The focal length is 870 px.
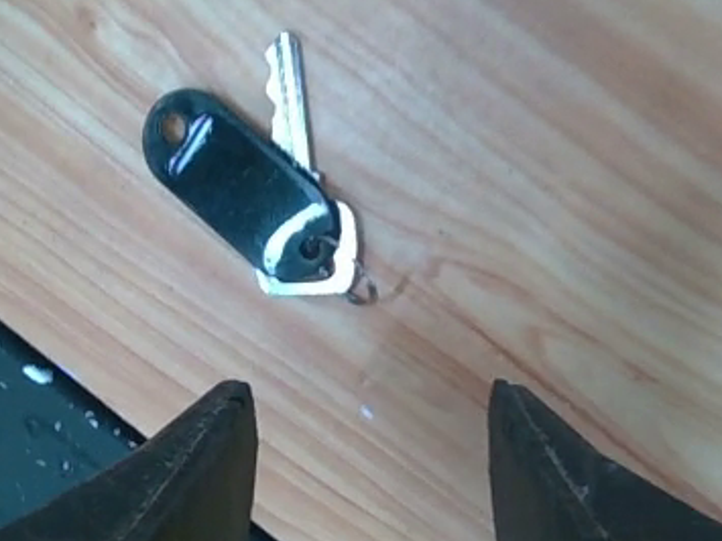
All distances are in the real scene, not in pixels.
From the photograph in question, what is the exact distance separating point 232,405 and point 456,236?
2.49 inches

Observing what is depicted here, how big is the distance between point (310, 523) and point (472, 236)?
0.246ft

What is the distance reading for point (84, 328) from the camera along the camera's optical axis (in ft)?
0.669

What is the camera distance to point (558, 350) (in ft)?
0.555

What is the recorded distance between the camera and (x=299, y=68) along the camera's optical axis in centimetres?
17.6

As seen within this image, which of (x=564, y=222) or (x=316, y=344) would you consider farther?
(x=316, y=344)

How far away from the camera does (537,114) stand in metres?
0.163

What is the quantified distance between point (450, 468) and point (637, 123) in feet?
0.257

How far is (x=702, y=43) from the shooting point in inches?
5.98

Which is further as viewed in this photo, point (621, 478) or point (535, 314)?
point (535, 314)

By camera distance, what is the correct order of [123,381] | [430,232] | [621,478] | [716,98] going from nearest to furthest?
[621,478], [716,98], [430,232], [123,381]

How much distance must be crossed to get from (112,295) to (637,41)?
0.407ft

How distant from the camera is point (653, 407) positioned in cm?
16.5

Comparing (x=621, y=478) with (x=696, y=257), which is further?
(x=696, y=257)

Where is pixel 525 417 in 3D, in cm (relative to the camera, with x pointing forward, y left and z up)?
(11.8, -2.2, -2.0)

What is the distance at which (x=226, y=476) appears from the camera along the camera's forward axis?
4.66 inches

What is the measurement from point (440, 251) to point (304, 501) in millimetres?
65

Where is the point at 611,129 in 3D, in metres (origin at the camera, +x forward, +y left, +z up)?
(0.159, -0.046, 0.026)

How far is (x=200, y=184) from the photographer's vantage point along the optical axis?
183mm

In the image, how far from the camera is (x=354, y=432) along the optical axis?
0.611 ft

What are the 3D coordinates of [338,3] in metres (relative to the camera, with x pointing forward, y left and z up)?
(0.172, 0.004, 0.052)

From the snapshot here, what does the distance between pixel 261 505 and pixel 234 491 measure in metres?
0.077

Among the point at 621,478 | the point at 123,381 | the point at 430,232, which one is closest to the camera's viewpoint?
the point at 621,478
